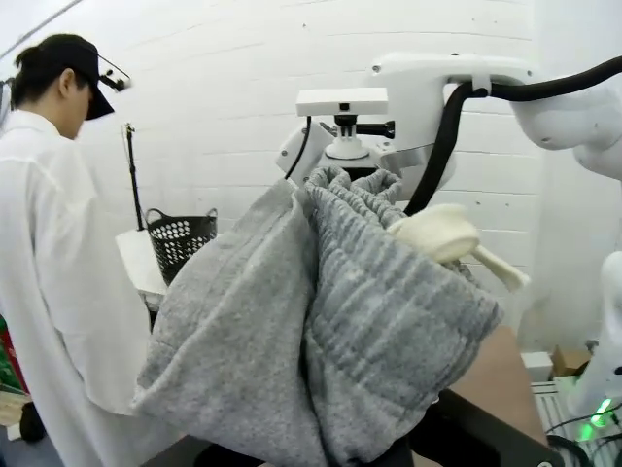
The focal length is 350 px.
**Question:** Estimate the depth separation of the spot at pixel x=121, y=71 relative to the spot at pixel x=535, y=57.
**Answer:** 0.48 m.

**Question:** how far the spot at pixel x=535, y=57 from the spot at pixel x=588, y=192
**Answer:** 0.74 m.

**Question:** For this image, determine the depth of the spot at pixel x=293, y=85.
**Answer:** 1.70 m.

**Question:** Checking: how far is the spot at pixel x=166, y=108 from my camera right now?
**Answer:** 1.87 m.

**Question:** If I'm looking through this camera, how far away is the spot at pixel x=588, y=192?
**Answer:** 1.38 m.

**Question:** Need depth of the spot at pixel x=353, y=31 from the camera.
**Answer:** 1.56 m.

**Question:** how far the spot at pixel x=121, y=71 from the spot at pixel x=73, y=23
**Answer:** 0.70 m.

